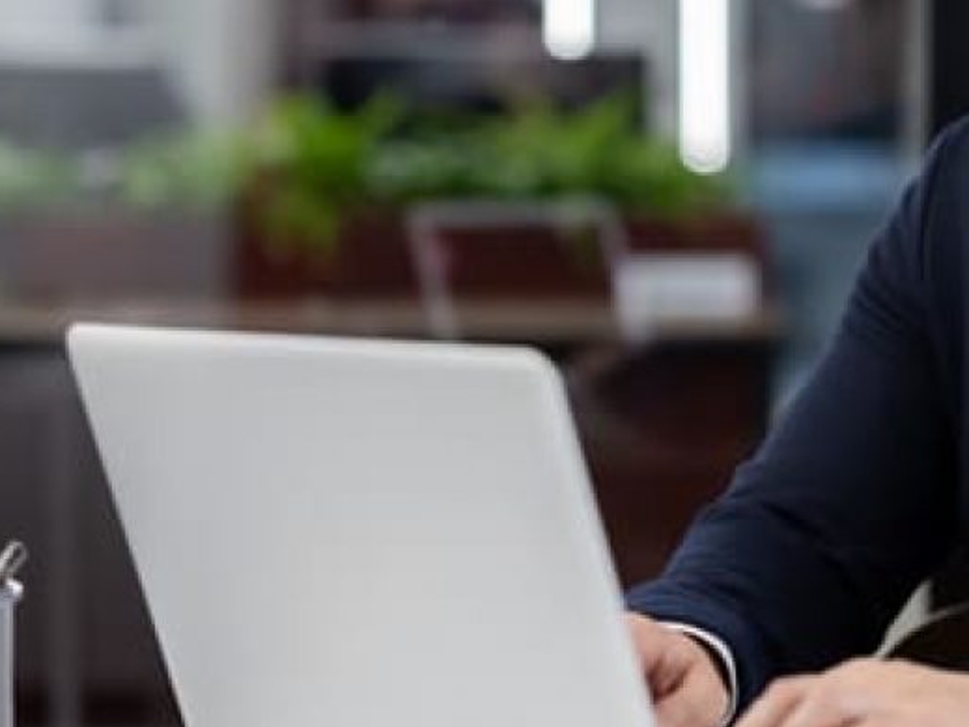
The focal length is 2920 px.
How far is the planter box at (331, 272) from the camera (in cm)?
368.2
